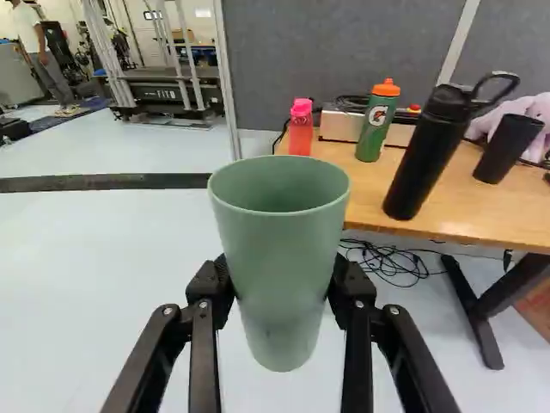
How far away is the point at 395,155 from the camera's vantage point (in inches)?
27.12

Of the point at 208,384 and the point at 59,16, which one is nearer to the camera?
the point at 208,384

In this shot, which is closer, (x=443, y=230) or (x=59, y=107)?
(x=443, y=230)

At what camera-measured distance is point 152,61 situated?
563.5cm

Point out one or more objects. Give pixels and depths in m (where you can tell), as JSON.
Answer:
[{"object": "green bottle", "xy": [377, 120], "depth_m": 0.566}, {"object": "green cup", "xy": [279, 258]}]

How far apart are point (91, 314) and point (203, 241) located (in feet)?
2.02

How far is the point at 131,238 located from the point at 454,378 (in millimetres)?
1782

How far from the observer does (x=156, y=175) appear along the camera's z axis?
6.274 feet

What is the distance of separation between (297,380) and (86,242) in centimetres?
148.7

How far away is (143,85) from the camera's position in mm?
2698

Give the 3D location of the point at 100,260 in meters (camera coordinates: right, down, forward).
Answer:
(-1.072, 0.267, 1.188)

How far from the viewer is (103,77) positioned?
280.0 cm

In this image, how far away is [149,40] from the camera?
17.430ft

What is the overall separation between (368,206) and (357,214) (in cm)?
4.4

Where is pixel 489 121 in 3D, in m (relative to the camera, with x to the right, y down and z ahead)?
(0.745, -0.335, 0.717)

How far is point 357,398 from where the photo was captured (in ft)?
0.26

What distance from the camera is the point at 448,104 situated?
0.987 feet

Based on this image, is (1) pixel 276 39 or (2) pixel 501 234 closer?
(2) pixel 501 234
